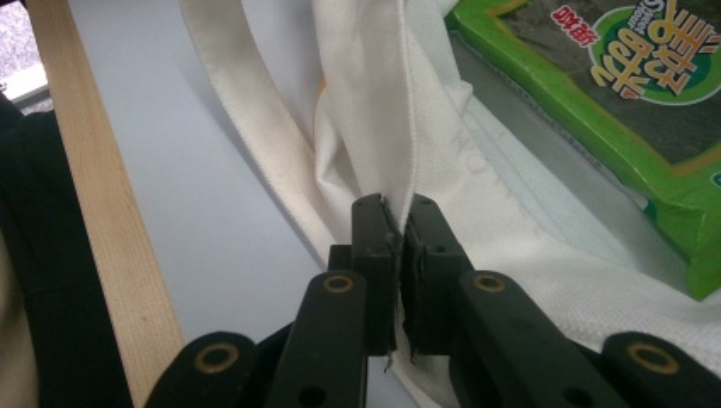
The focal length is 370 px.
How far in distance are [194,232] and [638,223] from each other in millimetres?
172

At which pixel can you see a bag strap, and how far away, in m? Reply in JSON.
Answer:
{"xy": [247, 119], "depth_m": 0.140}

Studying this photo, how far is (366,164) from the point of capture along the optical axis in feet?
0.341

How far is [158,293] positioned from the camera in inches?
5.72

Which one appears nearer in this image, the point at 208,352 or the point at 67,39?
the point at 208,352

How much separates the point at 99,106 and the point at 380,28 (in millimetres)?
164

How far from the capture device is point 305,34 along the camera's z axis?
18.6 centimetres

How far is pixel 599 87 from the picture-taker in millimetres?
138

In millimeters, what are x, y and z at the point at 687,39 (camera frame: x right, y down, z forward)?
(130, -65, 146)

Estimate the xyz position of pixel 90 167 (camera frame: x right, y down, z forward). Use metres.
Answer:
(-0.126, -0.017, 0.172)

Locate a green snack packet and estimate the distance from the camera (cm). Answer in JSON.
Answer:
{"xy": [614, 94], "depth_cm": 13.7}

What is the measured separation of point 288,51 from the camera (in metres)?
0.182

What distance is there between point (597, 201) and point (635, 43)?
6.6 centimetres

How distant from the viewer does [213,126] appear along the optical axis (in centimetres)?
17.0

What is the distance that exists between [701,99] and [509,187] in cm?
7.8

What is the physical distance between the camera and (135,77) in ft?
0.605

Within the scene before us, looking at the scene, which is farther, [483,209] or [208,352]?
[483,209]

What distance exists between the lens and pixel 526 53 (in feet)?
0.473

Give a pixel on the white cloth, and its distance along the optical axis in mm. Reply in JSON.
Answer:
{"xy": [374, 128], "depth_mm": 98}

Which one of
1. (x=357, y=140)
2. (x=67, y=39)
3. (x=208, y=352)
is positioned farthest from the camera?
(x=67, y=39)
